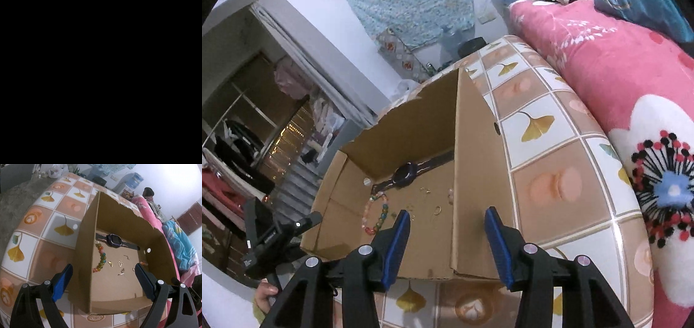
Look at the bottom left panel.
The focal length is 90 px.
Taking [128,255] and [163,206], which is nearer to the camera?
[128,255]

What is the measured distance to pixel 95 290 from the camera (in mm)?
177

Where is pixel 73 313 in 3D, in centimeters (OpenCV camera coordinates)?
(-5.7, 13.7, 13.2)

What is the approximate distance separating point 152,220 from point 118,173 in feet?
5.374

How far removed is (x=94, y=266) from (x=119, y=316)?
6.06 inches

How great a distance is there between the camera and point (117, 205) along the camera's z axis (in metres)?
0.198

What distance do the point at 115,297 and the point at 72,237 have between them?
0.189 m

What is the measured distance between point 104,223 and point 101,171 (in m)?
1.846

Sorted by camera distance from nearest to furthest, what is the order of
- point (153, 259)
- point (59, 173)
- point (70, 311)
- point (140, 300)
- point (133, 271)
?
point (70, 311) < point (140, 300) < point (133, 271) < point (153, 259) < point (59, 173)

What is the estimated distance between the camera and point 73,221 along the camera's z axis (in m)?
0.237

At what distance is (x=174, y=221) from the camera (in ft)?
5.097

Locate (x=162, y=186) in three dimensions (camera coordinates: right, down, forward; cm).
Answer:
(153.9, -148.8, 140.6)

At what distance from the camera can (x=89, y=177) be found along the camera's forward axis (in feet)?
4.735

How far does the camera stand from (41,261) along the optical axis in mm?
148

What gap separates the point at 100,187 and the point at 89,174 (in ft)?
5.006

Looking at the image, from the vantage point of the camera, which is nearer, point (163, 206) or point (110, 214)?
point (110, 214)

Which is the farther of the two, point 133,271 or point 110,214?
point 133,271

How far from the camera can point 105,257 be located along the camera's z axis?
228 mm

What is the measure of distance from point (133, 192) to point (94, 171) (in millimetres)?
974

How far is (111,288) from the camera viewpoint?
0.200m

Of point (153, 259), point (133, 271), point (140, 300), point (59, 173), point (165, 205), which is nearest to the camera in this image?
point (140, 300)

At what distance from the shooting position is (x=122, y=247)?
11.26 inches

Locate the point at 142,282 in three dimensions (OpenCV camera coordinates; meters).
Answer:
(0.046, 0.041, 0.083)
